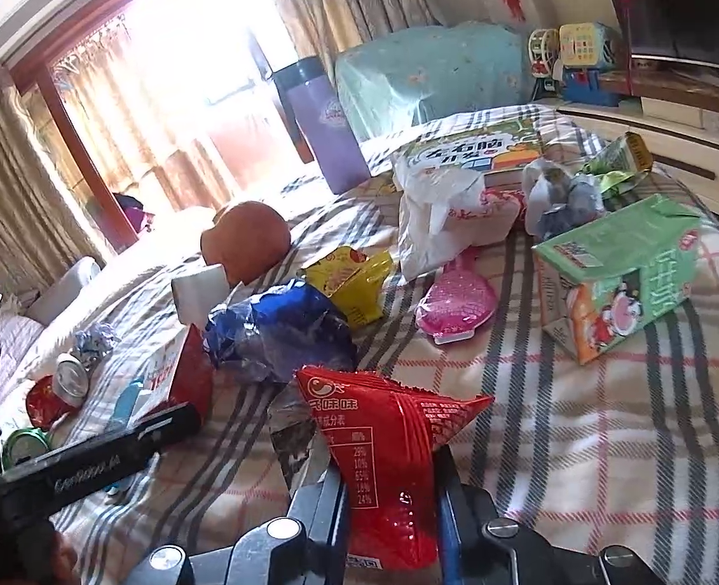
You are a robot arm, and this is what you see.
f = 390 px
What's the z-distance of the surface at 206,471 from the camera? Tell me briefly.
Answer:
The camera sees the surface at 206,471 at a depth of 7.7 in.
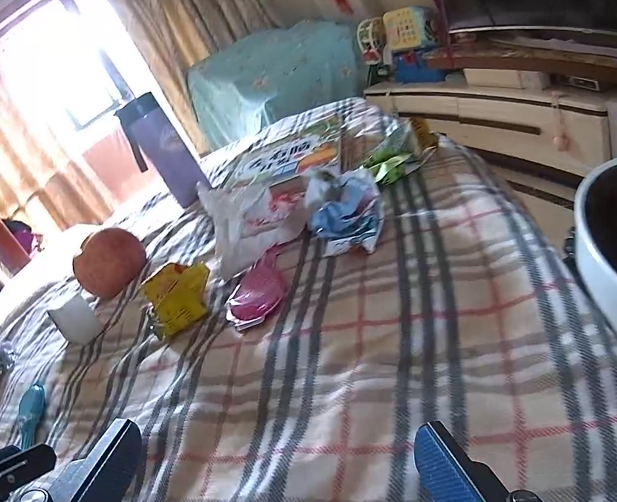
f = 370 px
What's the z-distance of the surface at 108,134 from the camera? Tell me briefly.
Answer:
The camera sees the surface at 108,134 at a depth of 127.4 in.
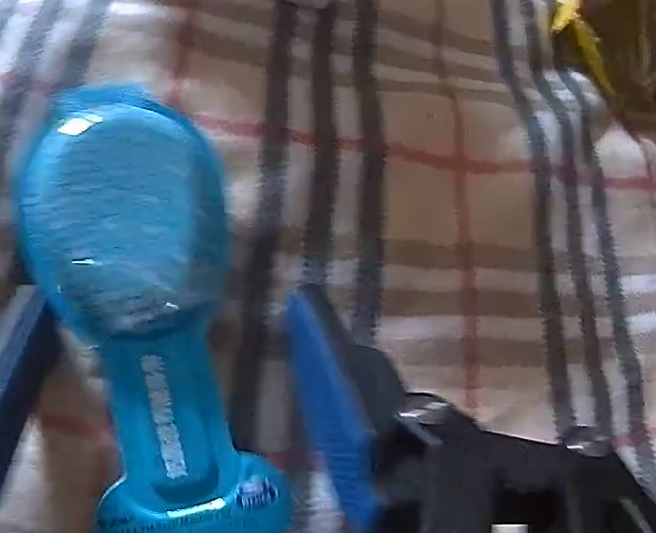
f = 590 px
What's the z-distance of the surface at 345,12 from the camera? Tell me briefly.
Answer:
The camera sees the surface at 345,12 at a depth of 6.6 in.
